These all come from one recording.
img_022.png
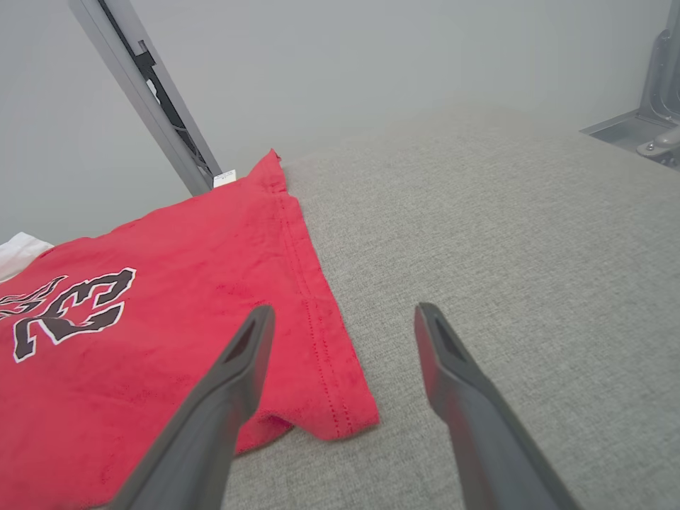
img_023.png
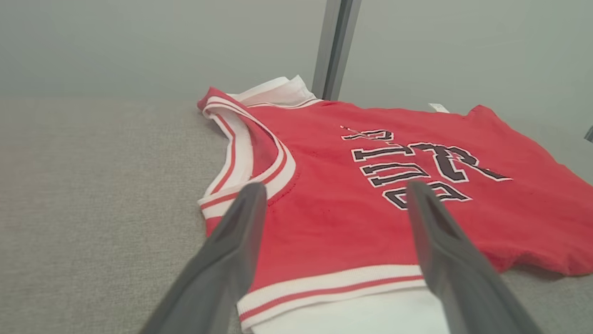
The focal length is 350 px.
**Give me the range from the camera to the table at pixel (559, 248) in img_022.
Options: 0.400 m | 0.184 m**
0.184 m

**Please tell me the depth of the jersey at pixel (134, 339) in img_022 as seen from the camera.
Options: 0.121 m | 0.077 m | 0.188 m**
0.188 m

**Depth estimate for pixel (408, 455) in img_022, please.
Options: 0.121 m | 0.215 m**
0.121 m

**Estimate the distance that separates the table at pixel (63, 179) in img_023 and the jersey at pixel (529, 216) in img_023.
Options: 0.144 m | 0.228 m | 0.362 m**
0.362 m

